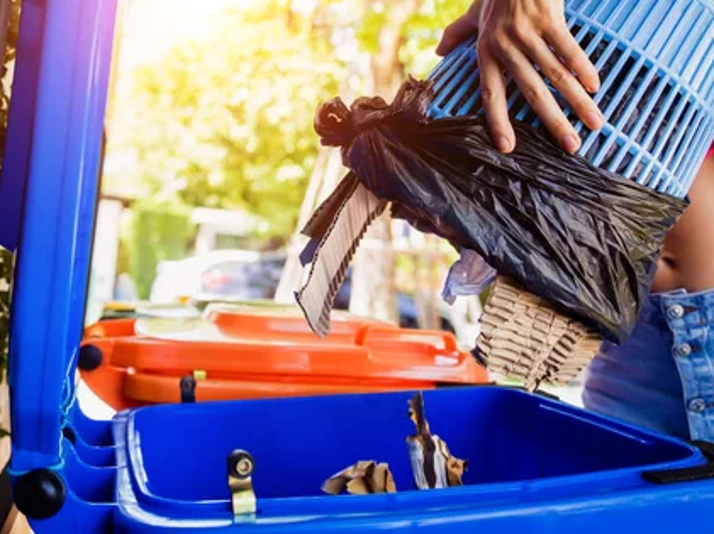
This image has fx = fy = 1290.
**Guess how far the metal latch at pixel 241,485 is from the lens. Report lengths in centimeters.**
About 113.6 cm

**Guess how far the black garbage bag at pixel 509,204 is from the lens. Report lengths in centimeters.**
About 126.3 cm

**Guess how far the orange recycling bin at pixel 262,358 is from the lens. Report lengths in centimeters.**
About 188.0 cm

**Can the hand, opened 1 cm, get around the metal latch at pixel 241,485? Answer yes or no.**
No

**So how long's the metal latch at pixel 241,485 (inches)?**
About 2.4 in

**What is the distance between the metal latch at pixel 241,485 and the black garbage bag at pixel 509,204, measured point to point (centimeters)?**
About 38.0 cm

